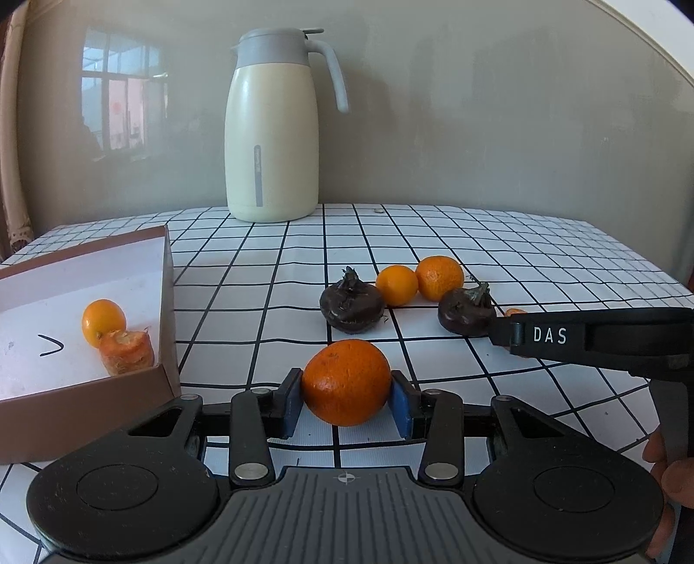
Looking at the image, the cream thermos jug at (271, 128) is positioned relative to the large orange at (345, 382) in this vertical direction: up.
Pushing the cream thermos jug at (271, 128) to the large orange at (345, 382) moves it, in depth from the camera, closer
